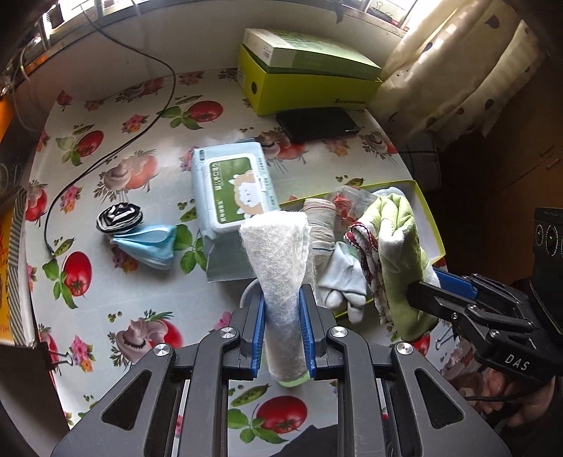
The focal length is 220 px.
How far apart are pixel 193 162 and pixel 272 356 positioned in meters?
0.229

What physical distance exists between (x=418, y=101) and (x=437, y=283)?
1.654 ft

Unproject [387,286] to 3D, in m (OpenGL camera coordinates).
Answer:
(0.072, -0.034, -0.131)

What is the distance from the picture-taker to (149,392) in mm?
44

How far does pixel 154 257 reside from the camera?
23.1 cm

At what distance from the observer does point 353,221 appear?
289 millimetres

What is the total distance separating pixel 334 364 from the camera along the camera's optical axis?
67 mm

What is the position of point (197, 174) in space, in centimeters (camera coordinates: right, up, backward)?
(-9.8, 7.2, -23.5)

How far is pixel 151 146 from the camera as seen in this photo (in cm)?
29.6

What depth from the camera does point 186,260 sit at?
0.847 feet

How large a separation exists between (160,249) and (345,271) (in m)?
0.222

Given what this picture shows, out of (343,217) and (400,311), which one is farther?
(343,217)

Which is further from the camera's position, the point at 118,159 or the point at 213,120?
the point at 213,120

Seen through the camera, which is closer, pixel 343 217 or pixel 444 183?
pixel 343 217

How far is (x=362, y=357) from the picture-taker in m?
0.064

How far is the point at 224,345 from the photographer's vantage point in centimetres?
7.3

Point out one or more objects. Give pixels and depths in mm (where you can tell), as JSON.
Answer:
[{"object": "black cable", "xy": [106, 156]}, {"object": "rolled white towel", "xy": [279, 253], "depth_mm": 113}, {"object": "yellow-rimmed tray", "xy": [431, 218], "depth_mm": 330}, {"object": "green box", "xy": [306, 70], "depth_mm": 282}, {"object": "blue face mask", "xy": [151, 240], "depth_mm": 231}, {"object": "black case", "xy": [317, 122], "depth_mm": 369}]

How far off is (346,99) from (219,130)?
27.7cm
